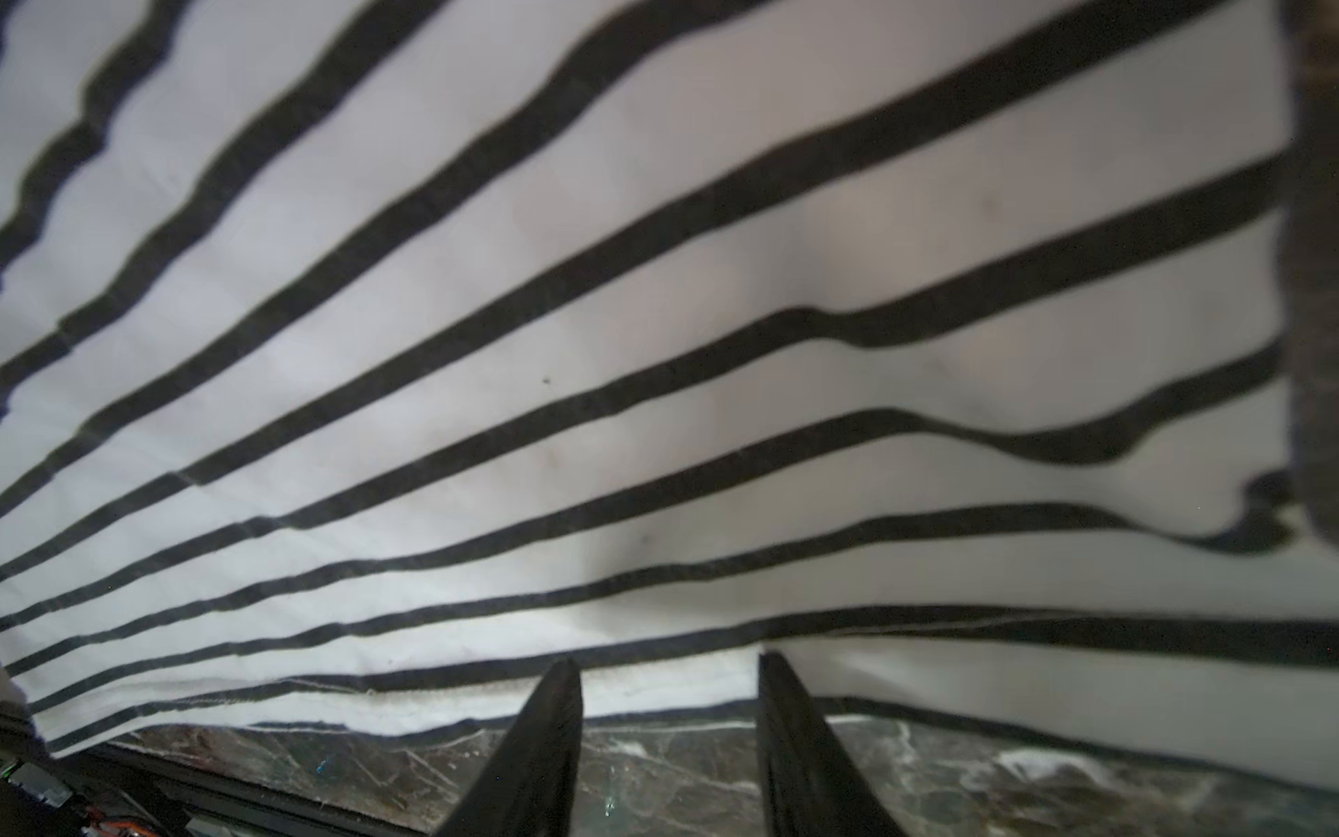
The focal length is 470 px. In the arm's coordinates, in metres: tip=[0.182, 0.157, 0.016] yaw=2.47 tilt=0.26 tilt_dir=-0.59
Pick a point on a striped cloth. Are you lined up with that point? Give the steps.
Striped cloth: at (653, 338)
Where the gripper would land: (681, 643)
Gap right in the picture: about -0.005 m
Gap up in the picture: about 0.065 m
Picture right, in the arm's axes = (cos(yaw), sin(yaw)) = (cos(2.47), sin(2.47)) = (-0.783, 0.622)
Picture up, in the arm's axes = (-sin(yaw), cos(yaw)) = (-0.622, -0.783)
Move = gap right * picture right + gap up * picture up = -0.005 * (-0.783, 0.622) + 0.065 * (-0.622, -0.783) = (-0.037, -0.054) m
Goal = tip + move = (0.182, 0.157) + (-0.037, -0.054) = (0.145, 0.103) m
Distance to move = sqrt((-0.037)^2 + (-0.054)^2) = 0.065 m
Lined up (within 0.02 m)? 0.065 >= 0.02, so no
